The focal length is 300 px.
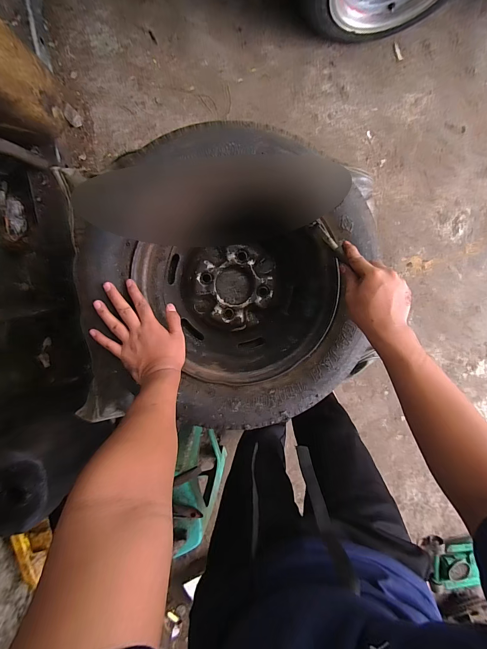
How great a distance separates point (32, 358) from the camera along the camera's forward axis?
3.391 ft

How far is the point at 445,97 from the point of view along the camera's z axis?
3.605 feet

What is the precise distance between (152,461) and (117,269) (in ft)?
0.986

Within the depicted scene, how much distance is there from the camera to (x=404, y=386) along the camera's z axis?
380 mm

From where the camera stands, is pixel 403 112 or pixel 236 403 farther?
pixel 403 112

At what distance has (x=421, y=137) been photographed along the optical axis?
1.108 meters

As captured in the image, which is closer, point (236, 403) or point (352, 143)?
point (236, 403)

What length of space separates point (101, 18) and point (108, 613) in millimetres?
1431

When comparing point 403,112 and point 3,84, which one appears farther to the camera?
point 403,112

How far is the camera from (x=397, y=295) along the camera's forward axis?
0.402m

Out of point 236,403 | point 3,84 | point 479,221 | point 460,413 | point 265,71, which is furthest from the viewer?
point 479,221

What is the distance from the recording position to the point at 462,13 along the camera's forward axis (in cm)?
104.5

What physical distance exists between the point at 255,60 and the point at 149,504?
130.4 centimetres

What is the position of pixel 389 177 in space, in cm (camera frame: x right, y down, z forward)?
(54.4, -55.0, 111.6)

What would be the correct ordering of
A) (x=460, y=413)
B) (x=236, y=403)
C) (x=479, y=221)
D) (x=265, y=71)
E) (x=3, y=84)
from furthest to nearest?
1. (x=479, y=221)
2. (x=265, y=71)
3. (x=3, y=84)
4. (x=236, y=403)
5. (x=460, y=413)

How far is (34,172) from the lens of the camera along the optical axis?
907 millimetres

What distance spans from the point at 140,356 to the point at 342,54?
4.120 feet

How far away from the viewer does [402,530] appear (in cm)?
50.4

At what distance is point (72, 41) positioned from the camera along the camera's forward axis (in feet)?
3.151

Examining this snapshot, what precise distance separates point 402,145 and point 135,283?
1.156 meters

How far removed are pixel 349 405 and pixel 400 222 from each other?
74.8 cm

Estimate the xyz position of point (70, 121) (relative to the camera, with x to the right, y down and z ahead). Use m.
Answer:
(-0.566, -0.667, 0.979)

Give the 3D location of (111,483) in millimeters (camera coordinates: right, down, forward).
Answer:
(-108, 130, 244)
